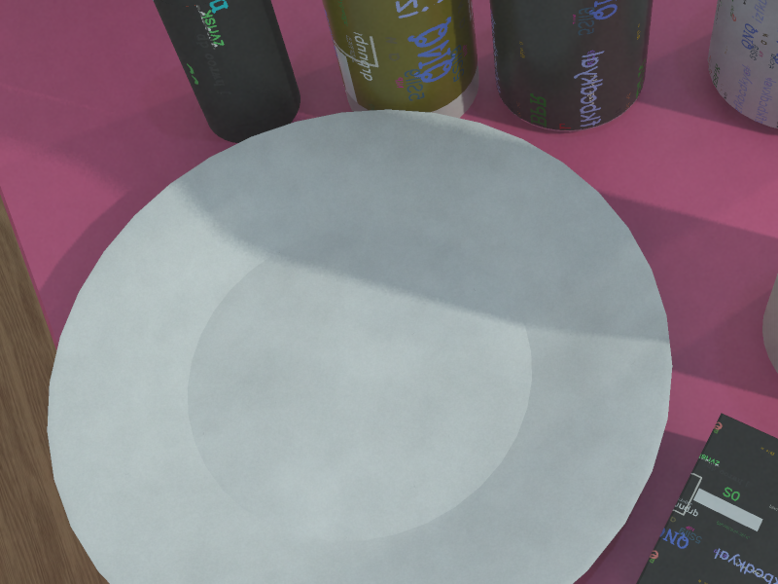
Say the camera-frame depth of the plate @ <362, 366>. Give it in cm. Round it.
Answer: 45 centimeters.
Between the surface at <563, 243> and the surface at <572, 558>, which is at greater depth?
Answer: The surface at <563, 243>.
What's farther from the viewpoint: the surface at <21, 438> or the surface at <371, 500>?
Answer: The surface at <21, 438>.
